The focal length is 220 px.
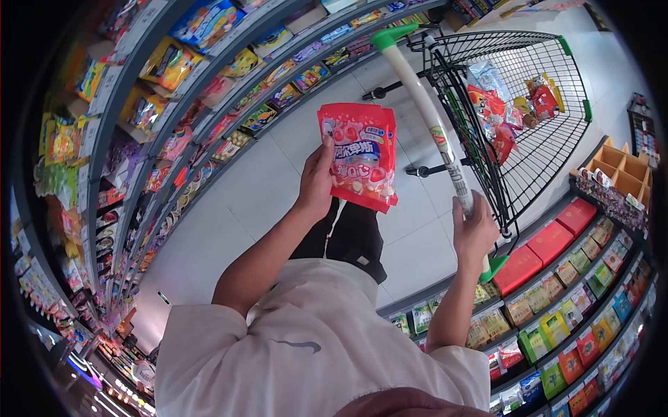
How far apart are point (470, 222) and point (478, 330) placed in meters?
1.153

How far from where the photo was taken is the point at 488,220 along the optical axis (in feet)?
0.959

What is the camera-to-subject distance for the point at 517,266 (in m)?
0.996

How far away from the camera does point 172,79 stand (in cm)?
30.0

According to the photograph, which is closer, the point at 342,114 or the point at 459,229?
the point at 342,114

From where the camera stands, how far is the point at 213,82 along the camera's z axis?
461 millimetres

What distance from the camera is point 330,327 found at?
27.3 centimetres

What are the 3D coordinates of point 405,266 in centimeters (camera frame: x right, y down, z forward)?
(47.6, 35.3, 141.5)

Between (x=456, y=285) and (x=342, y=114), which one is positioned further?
(x=456, y=285)

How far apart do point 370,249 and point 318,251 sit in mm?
142

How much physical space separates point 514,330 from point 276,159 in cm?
175.0

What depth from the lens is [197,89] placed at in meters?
0.367

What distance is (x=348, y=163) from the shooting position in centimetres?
28.8

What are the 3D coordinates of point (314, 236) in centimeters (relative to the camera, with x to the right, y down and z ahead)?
(-6.4, 5.8, 58.9)

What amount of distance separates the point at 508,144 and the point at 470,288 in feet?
1.958

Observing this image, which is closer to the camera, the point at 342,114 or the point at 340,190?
the point at 342,114

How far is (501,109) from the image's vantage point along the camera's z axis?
1.766 feet

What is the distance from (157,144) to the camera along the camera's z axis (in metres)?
0.408

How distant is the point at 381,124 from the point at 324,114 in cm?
10.1

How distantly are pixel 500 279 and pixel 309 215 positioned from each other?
4.626 ft

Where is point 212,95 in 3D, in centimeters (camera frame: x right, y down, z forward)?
(-40.5, -39.0, 52.4)
